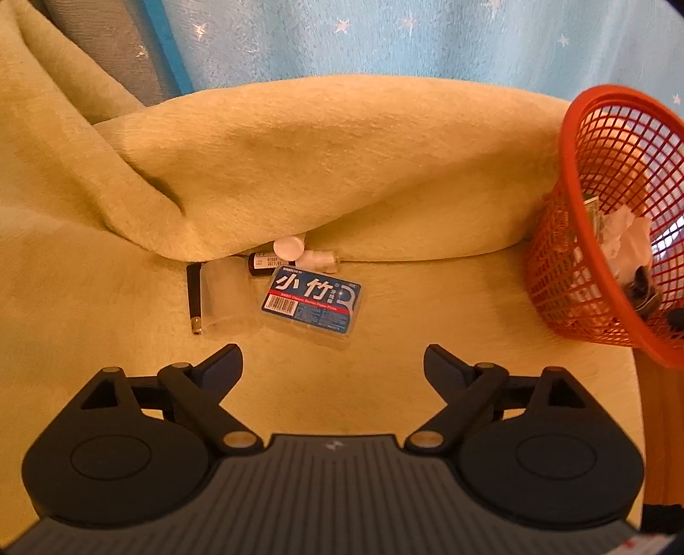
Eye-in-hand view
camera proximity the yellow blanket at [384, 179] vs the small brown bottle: The yellow blanket
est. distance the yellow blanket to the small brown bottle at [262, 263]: 13.2 cm
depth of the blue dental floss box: 24.6 cm
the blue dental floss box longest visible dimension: 7.1 cm
